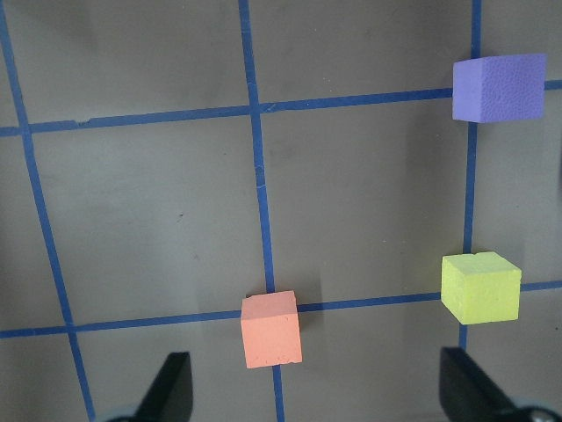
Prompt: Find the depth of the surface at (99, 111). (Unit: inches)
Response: Maybe 17.0 inches.

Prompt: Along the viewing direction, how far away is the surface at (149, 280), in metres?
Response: I'd say 0.482 metres.

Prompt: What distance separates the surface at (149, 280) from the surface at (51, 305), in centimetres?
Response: They're about 12.4 centimetres apart.

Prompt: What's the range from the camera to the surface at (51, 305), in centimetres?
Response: Depth: 48.5 centimetres.

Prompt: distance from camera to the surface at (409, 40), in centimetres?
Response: 42.5 centimetres or so.

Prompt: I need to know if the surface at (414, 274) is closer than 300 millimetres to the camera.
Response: No.

